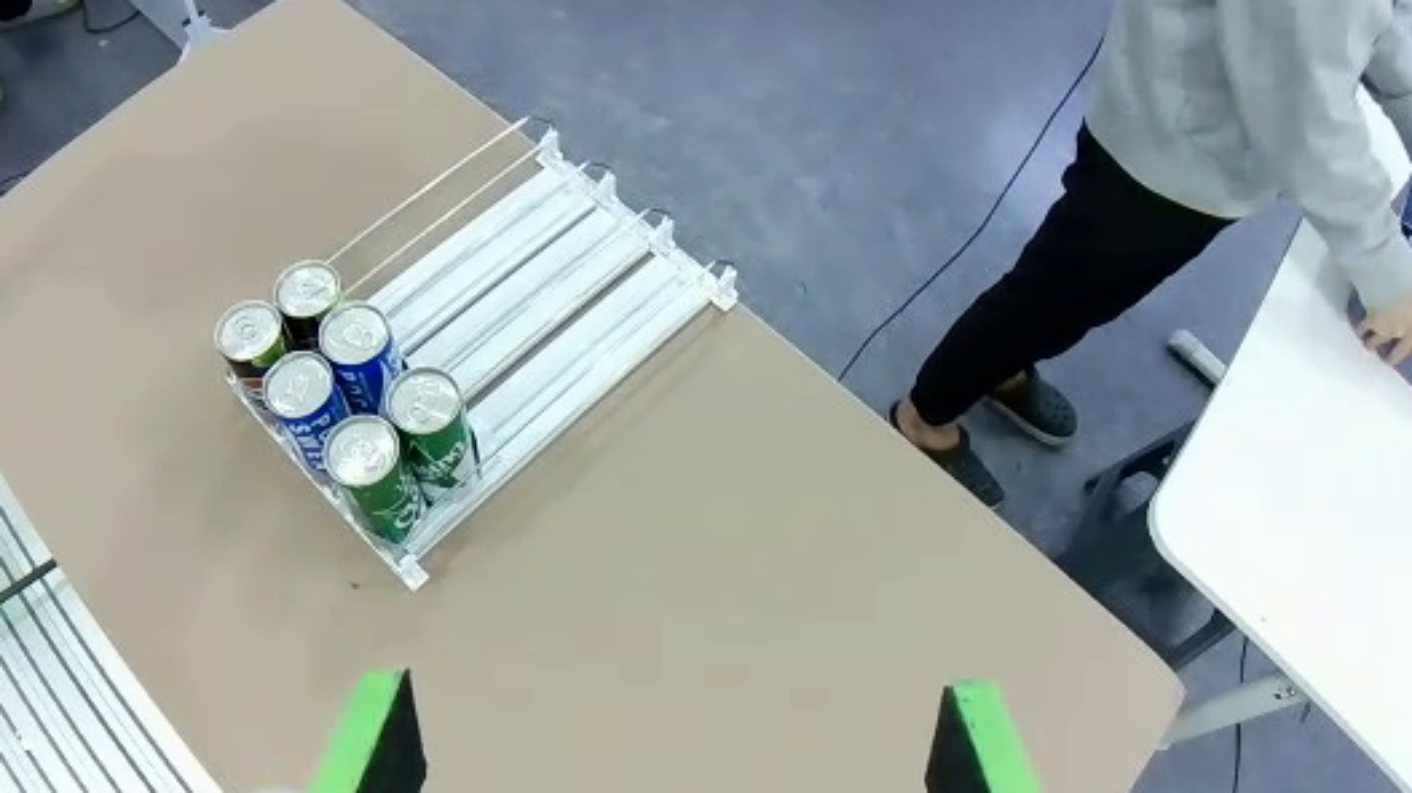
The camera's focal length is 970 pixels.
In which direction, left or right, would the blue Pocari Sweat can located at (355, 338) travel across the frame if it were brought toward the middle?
Right
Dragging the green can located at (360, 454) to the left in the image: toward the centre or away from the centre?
Away from the centre
